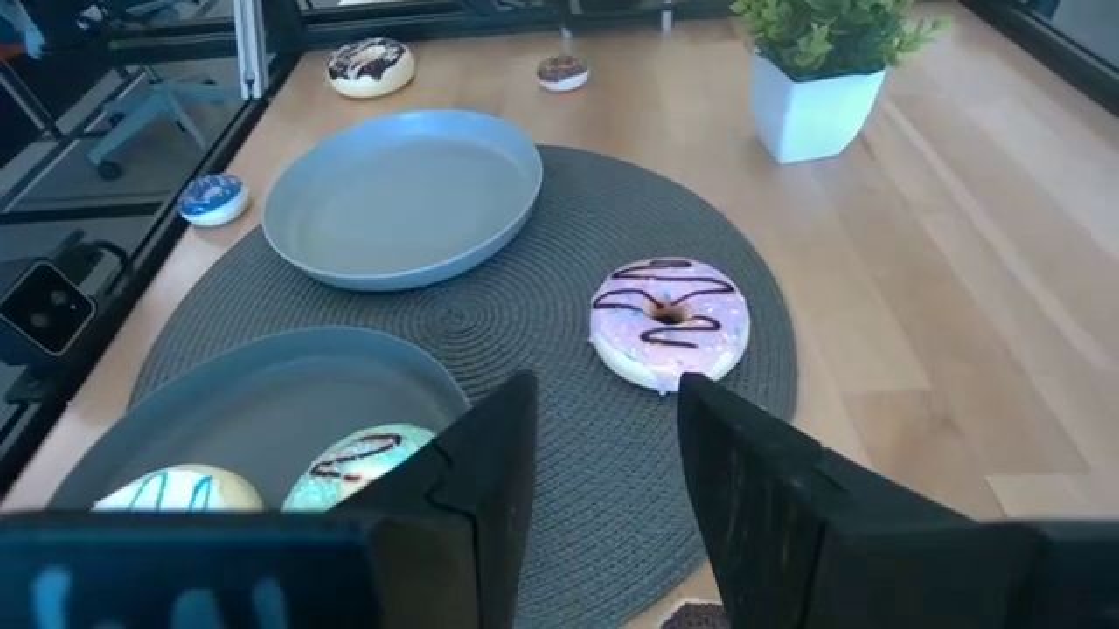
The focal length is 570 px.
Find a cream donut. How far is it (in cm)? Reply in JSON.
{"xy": [670, 315], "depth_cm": 28.8}
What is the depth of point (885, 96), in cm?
47.3
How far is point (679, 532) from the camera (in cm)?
24.0
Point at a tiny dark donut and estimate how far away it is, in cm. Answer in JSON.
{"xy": [565, 67], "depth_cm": 52.9}
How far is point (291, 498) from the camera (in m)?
0.234
